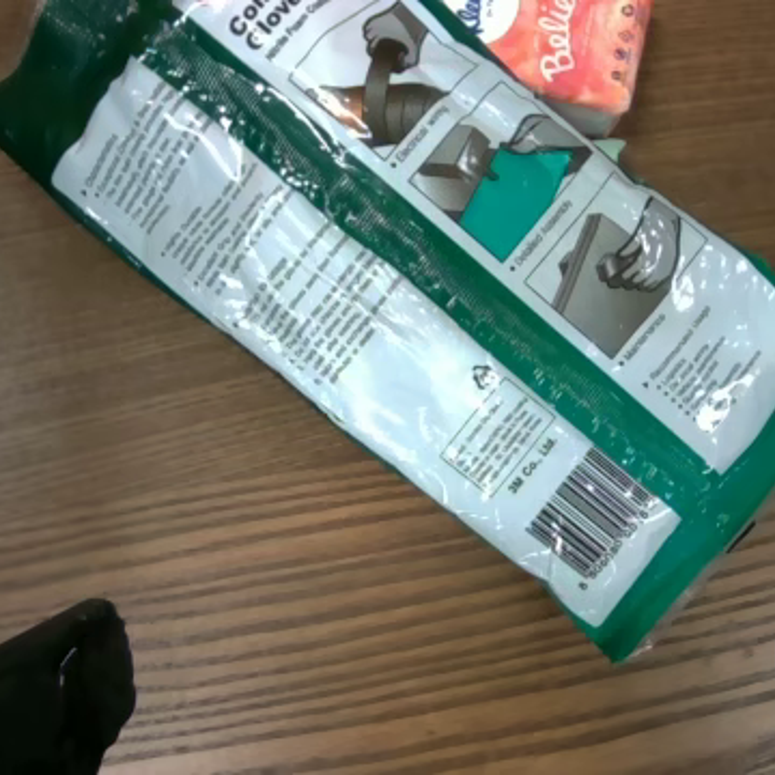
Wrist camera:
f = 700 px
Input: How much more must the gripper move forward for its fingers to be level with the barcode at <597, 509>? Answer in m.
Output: 0.120 m.
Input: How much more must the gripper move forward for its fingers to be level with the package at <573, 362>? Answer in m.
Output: 0.135 m.
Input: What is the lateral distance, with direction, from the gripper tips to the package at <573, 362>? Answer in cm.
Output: Right 3.5 cm.
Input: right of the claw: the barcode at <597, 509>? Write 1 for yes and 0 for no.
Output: 1
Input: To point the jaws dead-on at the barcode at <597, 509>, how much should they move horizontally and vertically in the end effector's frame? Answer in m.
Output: Right 0.044 m / down 0.065 m.
